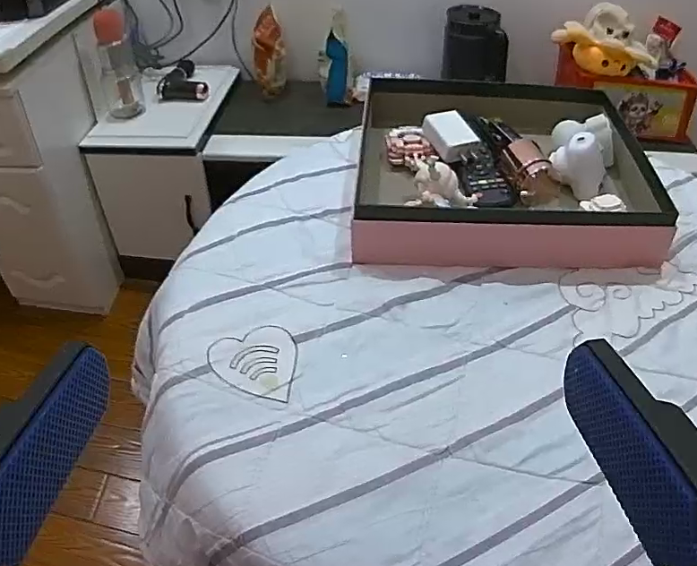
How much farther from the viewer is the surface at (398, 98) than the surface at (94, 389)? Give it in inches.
19.1
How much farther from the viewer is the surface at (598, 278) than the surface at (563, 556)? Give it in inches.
6.2
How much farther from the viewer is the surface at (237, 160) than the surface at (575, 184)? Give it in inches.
25.0
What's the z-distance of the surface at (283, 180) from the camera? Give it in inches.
21.2
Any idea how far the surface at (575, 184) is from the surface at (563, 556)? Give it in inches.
13.7
